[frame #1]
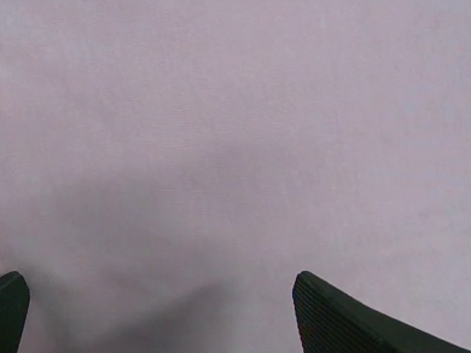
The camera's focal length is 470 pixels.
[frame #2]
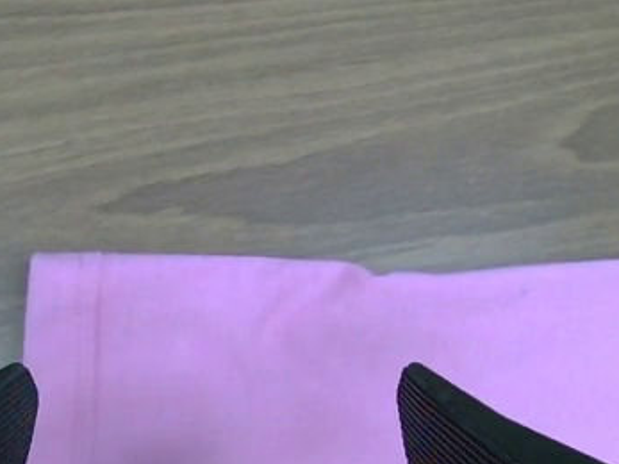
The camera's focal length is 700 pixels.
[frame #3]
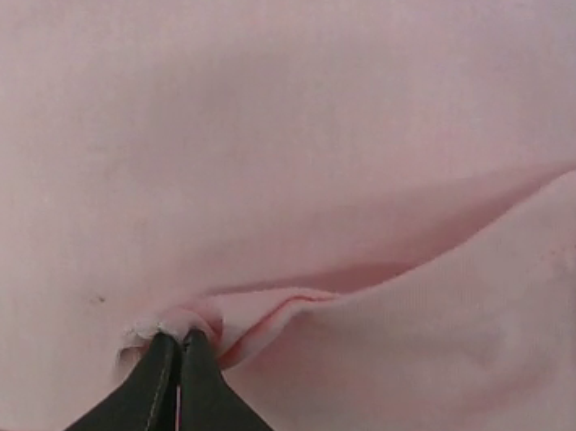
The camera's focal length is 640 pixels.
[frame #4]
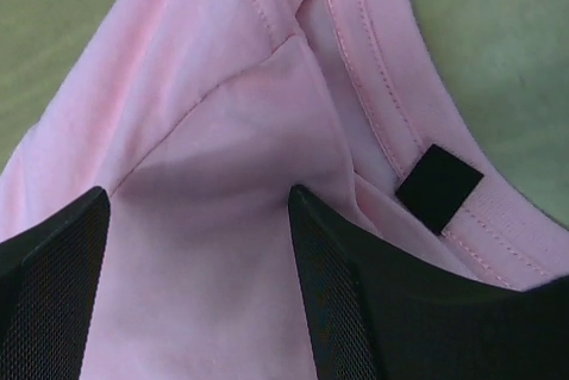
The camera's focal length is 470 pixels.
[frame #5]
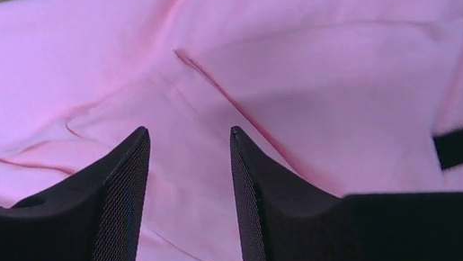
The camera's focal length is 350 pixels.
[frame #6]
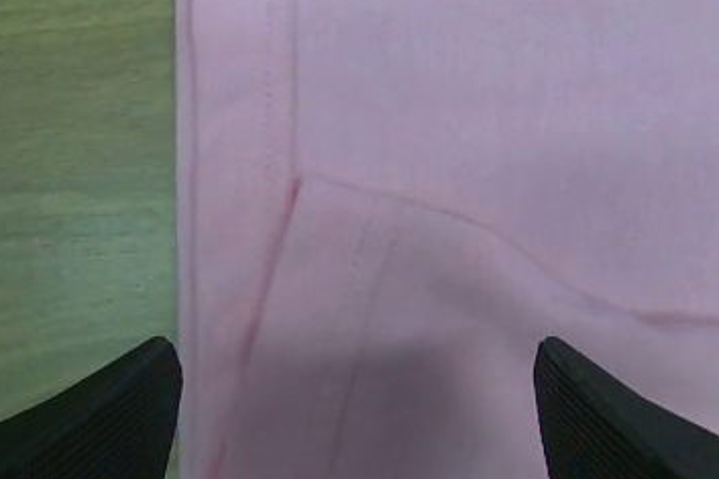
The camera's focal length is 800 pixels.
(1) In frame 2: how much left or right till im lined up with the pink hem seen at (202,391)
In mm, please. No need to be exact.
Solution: Left by 7 mm.
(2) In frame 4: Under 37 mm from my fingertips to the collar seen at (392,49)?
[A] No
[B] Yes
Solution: [A]
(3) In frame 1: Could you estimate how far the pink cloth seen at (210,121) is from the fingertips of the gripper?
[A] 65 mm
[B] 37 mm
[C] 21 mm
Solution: [A]
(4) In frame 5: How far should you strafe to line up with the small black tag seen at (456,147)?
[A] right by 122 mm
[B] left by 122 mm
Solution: [A]
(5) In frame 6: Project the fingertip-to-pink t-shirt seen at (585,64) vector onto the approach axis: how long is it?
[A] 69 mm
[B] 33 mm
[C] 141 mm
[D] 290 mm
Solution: [A]
